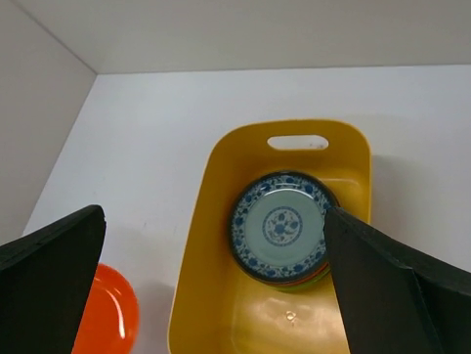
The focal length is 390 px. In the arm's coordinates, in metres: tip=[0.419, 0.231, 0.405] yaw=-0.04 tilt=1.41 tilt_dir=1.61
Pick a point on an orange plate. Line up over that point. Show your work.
Orange plate: at (108, 325)
Spot straight below the gripper: (368, 329)
Gap right in the picture ≈ -0.302 m
Gap up in the picture ≈ 0.007 m
Picture right, in the arm's axes = (cos(yaw), sin(yaw)) = (cos(-0.04), sin(-0.04)) = (0.999, -0.040)
Picture up, in the arm's axes = (-sin(yaw), cos(yaw)) = (0.040, 0.999)
Move = gap right × picture right + gap up × picture up = -0.302 × (0.999, -0.040) + 0.007 × (0.040, 0.999) = (-0.301, 0.019) m
Target = tip + move = (0.419, 0.231) + (-0.301, 0.019) = (0.118, 0.250) m
Length of the move = √((-0.301)² + 0.019²) = 0.302 m
Lined up already (within 0.02 m)? 0.302 ≥ 0.02, so no
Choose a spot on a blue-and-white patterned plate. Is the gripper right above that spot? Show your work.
Blue-and-white patterned plate: at (278, 214)
Spot straight below the gripper: (368, 329)
Gap right in the picture ≈ -0.086 m
Gap up in the picture ≈ 0.143 m
Picture right, in the arm's axes = (cos(yaw), sin(yaw)) = (cos(-0.04), sin(-0.04)) = (0.999, -0.040)
Picture up, in the arm's axes = (-sin(yaw), cos(yaw)) = (0.040, 0.999)
Move = gap right × picture right + gap up × picture up = -0.086 × (0.999, -0.040) + 0.143 × (0.040, 0.999) = (-0.080, 0.146) m
Target = tip + move = (0.419, 0.231) + (-0.080, 0.146) = (0.339, 0.377) m
Length of the move = √((-0.080)² + 0.146²) = 0.166 m
Lined up (within 0.02 m)? 0.166 ≥ 0.02, so no
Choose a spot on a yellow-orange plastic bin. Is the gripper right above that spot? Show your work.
Yellow-orange plastic bin: at (239, 330)
Spot straight below the gripper: (368, 329)
Gap right in the picture ≈ -0.163 m
Gap up in the picture ≈ 0.006 m
Picture right, in the arm's axes = (cos(yaw), sin(yaw)) = (cos(-0.04), sin(-0.04)) = (0.999, -0.040)
Picture up, in the arm's axes = (-sin(yaw), cos(yaw)) = (0.040, 0.999)
Move = gap right × picture right + gap up × picture up = -0.163 × (0.999, -0.040) + 0.006 × (0.040, 0.999) = (-0.163, 0.013) m
Target = tip + move = (0.419, 0.231) + (-0.163, 0.013) = (0.256, 0.244) m
Length of the move = √((-0.163)² + 0.013²) = 0.164 m
Lined up (within 0.02 m)? 0.164 ≥ 0.02, so no
